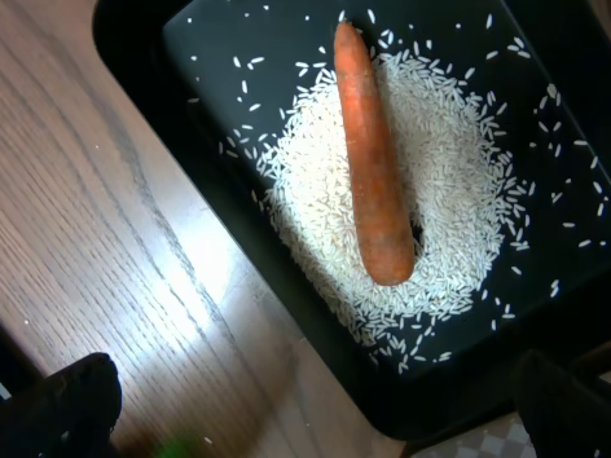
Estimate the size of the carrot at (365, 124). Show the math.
True span ≈ 13.1 cm
Edges: (349, 24), (392, 284)
Apparent span = √((392 − 349)² + (284 − 24)²) = 264 px
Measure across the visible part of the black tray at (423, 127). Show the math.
True span ≈ 19.0 cm
Edges: (238, 241), (596, 23)
Apparent span = √((596 − 238)² + (241 − 23)²) = 419 px
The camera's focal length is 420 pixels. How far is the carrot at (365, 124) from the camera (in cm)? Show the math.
Distance = focal length × true span / apparent span = 420 × 13.1 / 264 = 20.8 cm
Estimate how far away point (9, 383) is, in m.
0.27
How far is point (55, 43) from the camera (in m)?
0.23
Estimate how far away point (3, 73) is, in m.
0.24
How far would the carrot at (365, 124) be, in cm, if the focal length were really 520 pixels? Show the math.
Distance = focal length × true span / apparent span = 520 × 13.1 / 264 = 25.8 cm
